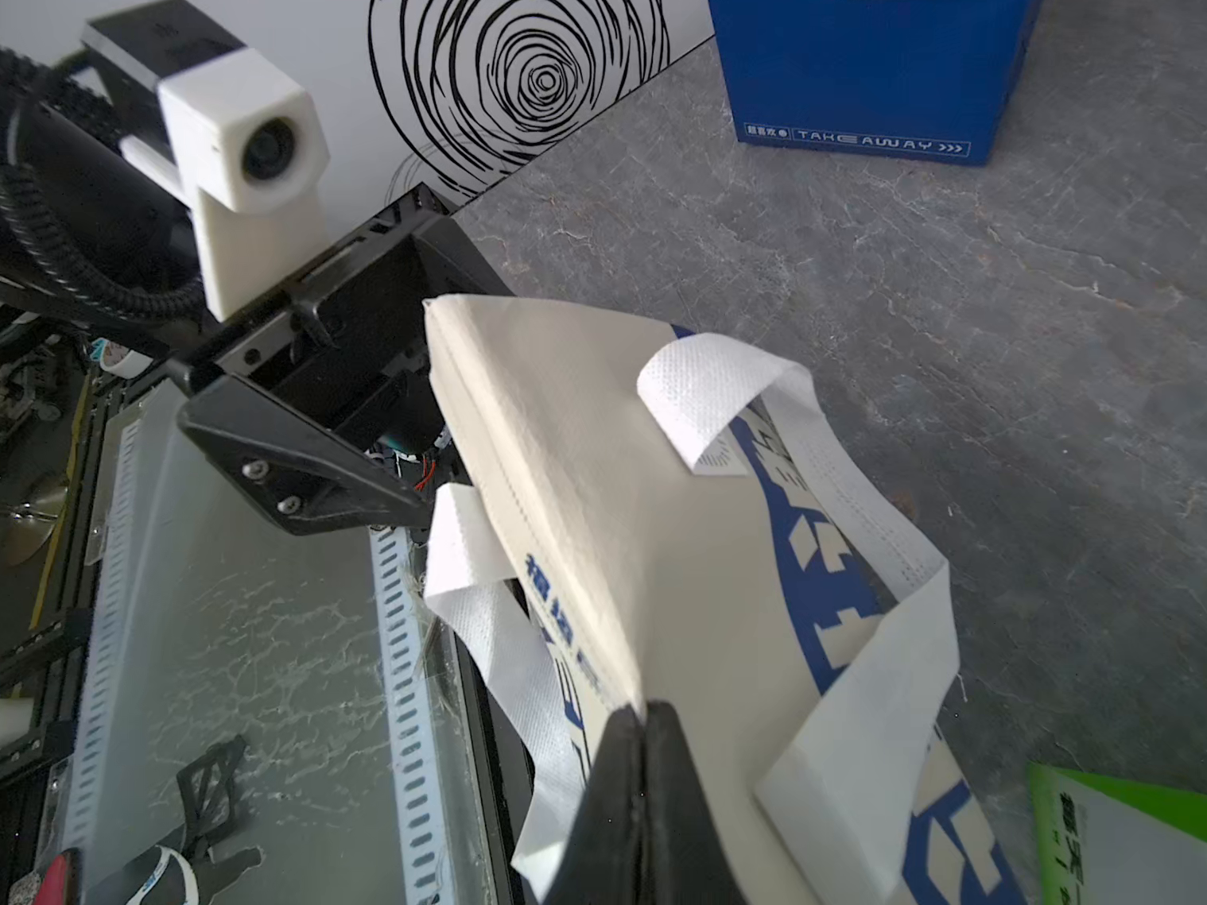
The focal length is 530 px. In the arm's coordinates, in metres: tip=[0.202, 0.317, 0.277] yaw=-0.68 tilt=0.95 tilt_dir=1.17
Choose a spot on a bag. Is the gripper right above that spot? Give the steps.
Bag: at (669, 499)
Going straight down, the gripper lands at: (799, 703)
Gap right in the picture ≈ 0.002 m
Gap up in the picture ≈ 0.044 m
Picture right, in the arm's axes = (cos(yaw), sin(yaw)) = (cos(-0.68), sin(-0.68)) = (0.778, -0.629)
Picture up, in the arm's axes = (-sin(yaw), cos(yaw)) = (0.629, 0.778)
Move = gap right × picture right + gap up × picture up = 0.002 × (0.778, -0.629) + 0.044 × (0.629, 0.778) = (0.029, 0.033) m
Target = tip + move = (0.202, 0.317) + (0.029, 0.033) = (0.231, 0.350) m
Length of the move = √(0.029² + 0.033²) = 0.044 m
Lined up (within 0.02 m)? 0.044 ≥ 0.02, so no
